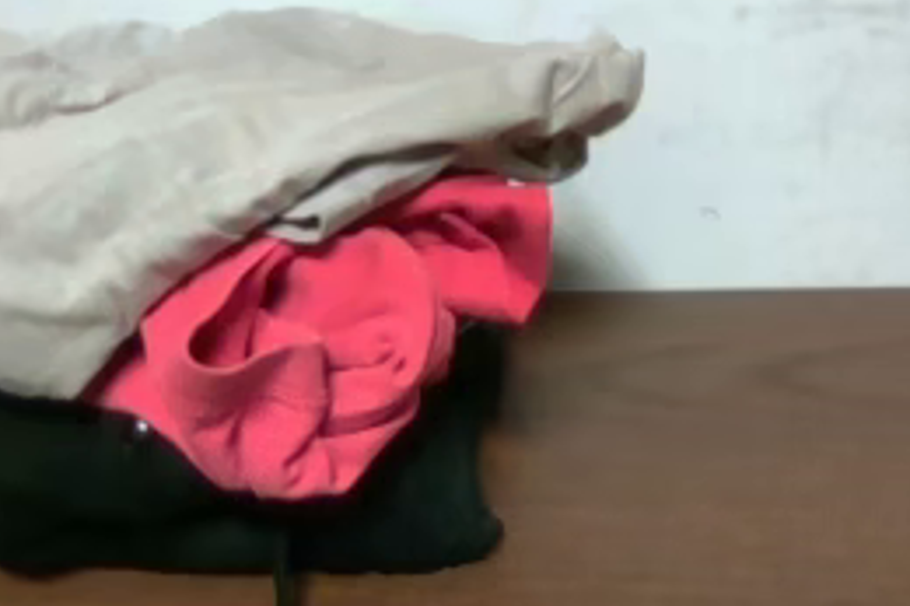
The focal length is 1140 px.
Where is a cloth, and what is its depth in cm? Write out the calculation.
Pixel: (292, 352)
Endpoints: (189, 457), (482, 175)
Span in the image = √((482 - 189)² + (457 - 175)²) = 407 px
Actual span ≈ 13.5 cm
Distance from the camera = focal length · actual span / span in the image = 1140 · 13.5 / 407 = 37.8 cm
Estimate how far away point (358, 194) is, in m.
0.36
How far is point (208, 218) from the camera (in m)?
0.34
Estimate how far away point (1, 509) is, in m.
0.39
